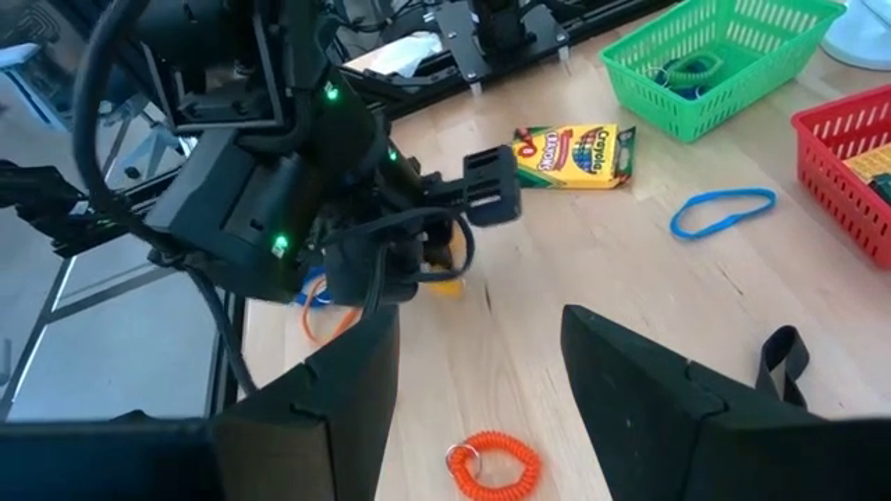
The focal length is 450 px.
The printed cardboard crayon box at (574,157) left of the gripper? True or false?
false
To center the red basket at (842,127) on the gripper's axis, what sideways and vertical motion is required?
right: 26.7 cm, then up: 2.5 cm
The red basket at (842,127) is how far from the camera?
approximately 31.2 cm
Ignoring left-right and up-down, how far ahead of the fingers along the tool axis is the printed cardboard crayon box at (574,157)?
approximately 31.7 cm
